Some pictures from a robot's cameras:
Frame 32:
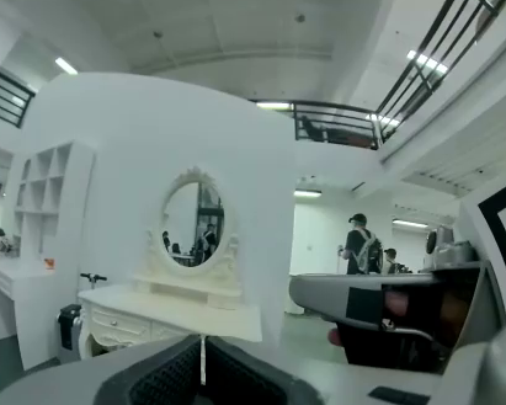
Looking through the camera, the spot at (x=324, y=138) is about three thousand three hundred fourteen millimetres away.
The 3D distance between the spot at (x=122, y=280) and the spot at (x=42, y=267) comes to seven hundred eighty-nine millimetres.
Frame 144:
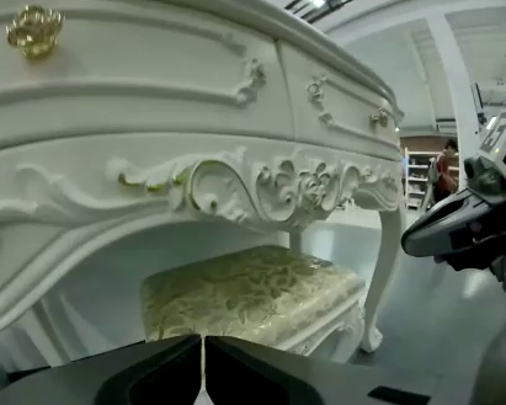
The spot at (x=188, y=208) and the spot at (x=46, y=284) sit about ninety-two millimetres from each other.
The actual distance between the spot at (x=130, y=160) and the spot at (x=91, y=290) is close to five hundred sixteen millimetres.
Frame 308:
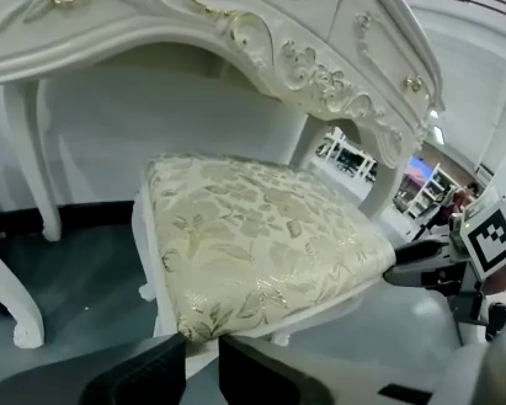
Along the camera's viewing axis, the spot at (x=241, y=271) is one hundred eleven millimetres out.
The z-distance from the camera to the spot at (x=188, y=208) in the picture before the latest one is one hundred nine millimetres.
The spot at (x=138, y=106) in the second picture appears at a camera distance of ninety-two millimetres.
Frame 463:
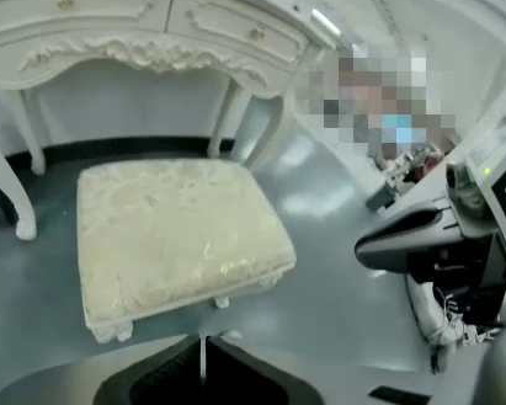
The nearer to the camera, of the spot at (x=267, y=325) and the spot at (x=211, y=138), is the spot at (x=267, y=325).
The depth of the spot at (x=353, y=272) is one thousand forty-one millimetres.
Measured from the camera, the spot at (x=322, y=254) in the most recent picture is nine hundred ninety-eight millimetres away.
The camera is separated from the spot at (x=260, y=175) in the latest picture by one thousand two hundred twenty-four millimetres.
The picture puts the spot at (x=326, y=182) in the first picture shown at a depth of three thousand five hundred thirty-nine millimetres.
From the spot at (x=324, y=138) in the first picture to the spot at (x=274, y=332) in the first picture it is three thousand one hundred ninety millimetres.
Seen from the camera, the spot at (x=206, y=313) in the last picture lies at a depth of five hundred thirty-five millimetres.
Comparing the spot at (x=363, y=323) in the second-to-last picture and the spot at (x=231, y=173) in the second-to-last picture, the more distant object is the spot at (x=363, y=323) in the second-to-last picture.
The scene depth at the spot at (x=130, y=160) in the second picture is eighty-six millimetres.
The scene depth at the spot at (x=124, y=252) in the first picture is one thousand sixty-three millimetres.
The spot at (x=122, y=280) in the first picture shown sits one thousand six millimetres from the camera.
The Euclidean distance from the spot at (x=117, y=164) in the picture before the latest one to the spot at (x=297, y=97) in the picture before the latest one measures five hundred forty-seven millimetres.
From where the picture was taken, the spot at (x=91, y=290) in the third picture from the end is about three hundred forty-one millimetres away.
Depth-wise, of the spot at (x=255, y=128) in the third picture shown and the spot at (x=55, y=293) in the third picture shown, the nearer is the spot at (x=55, y=293) in the third picture shown.
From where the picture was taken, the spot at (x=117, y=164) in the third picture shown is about four hundred ninety-five millimetres away.
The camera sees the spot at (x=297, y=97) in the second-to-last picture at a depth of two hundred eighteen millimetres.
